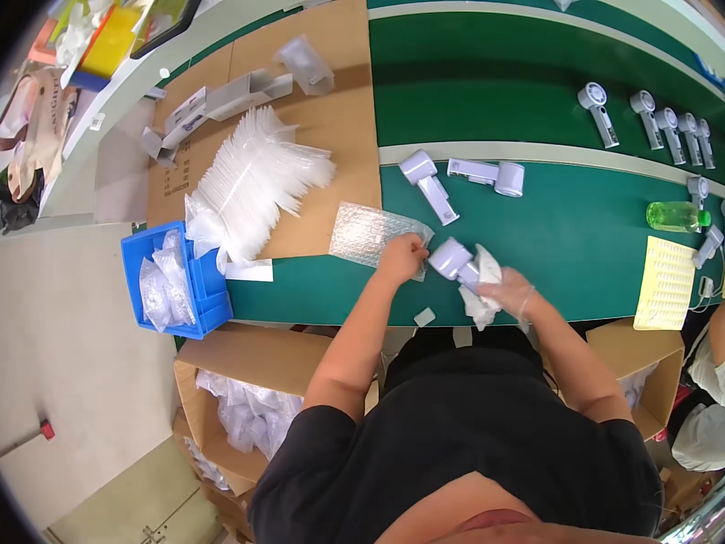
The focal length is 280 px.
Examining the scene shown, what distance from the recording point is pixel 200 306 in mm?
605

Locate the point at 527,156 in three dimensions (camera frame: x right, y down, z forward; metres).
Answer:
(0.329, -0.239, 0.460)

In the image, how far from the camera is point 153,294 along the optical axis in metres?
0.568

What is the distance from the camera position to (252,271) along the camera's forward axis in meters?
0.688

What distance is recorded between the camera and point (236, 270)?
711 millimetres

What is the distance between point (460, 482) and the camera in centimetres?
18.0

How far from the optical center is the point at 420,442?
0.218m

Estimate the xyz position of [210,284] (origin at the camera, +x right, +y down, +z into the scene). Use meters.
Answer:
(-0.387, 0.030, 0.637)

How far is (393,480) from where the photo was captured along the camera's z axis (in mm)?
188

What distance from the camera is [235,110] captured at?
596mm

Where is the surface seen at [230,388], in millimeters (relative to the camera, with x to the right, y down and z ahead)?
(-411, 353, 737)

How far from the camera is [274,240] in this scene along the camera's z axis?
0.650 m
